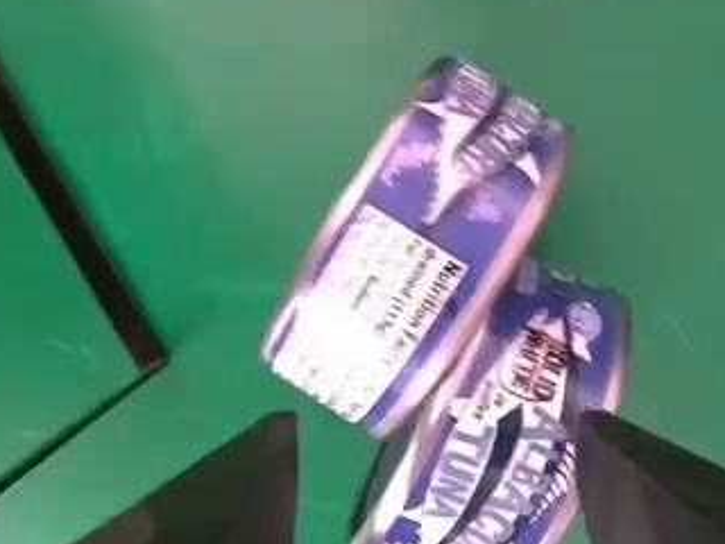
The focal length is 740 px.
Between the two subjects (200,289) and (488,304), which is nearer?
(488,304)

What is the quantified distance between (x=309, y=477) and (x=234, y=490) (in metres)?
0.148

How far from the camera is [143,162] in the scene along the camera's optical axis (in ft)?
0.685

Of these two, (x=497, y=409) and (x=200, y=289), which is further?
(x=200, y=289)

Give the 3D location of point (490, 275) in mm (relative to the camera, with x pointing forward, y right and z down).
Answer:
(131, 23, 1)

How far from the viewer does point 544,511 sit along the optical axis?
13.8 centimetres

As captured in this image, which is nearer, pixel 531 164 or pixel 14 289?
pixel 531 164

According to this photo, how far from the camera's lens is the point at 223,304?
21.3 centimetres

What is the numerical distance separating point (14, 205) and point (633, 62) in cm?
17.7

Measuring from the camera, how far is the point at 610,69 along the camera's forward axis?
198 millimetres

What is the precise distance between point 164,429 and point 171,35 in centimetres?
11.3

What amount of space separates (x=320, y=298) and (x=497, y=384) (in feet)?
0.122

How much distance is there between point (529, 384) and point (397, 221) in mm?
40

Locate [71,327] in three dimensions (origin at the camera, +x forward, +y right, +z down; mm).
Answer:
(216, -86, 17)

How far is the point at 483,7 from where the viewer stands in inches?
7.87

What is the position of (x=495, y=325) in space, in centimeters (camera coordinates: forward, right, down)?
(14.1, 2.6, 1.0)

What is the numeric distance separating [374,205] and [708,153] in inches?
4.56

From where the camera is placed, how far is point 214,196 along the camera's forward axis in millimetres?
209

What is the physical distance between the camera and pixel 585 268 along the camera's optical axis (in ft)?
0.679

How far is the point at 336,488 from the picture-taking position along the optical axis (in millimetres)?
219

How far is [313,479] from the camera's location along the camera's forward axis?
21.9 centimetres
